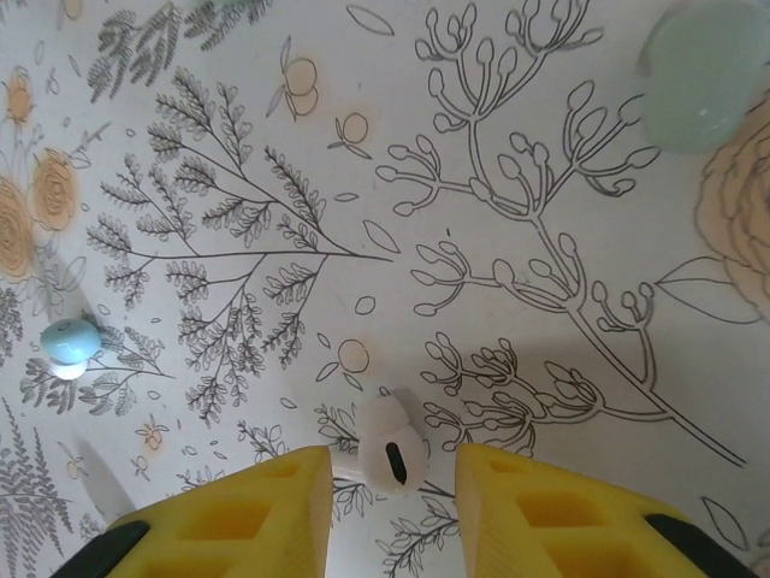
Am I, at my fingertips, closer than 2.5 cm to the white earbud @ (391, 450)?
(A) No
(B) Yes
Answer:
(B) Yes
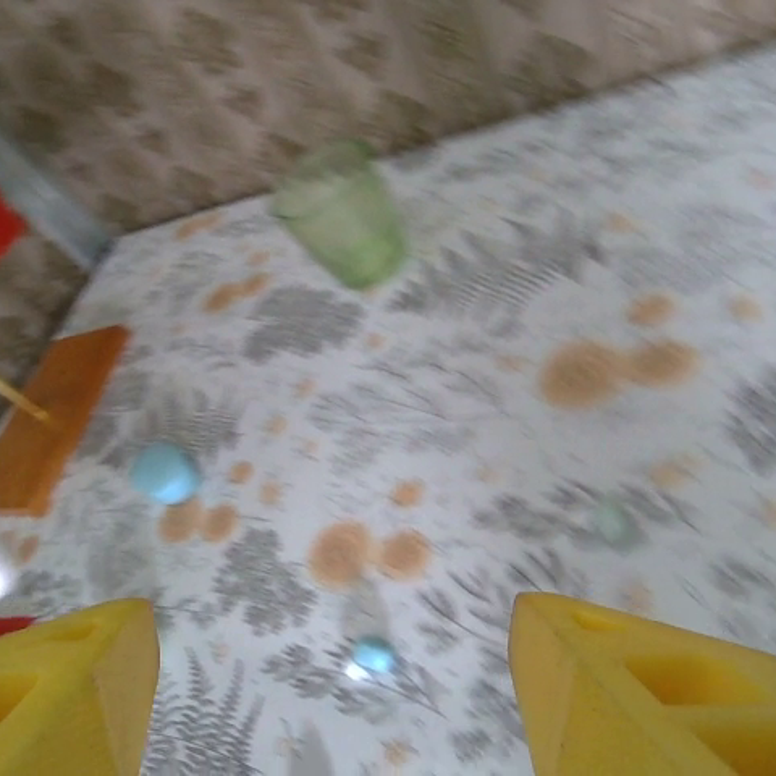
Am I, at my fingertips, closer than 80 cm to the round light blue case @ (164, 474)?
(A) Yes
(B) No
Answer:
(A) Yes
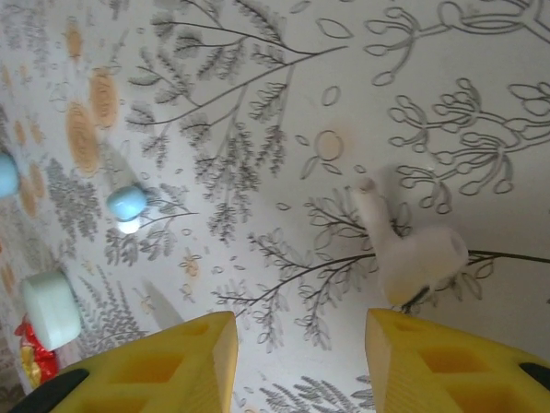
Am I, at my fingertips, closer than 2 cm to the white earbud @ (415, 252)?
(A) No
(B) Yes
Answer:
(A) No
